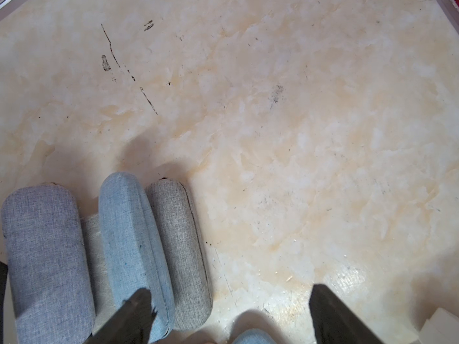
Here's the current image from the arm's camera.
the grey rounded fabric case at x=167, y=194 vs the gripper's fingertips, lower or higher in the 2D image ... higher
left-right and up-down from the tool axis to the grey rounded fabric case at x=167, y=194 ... 7.2 cm to the left / 3.6 cm down
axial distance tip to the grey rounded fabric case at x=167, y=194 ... 15.5 cm
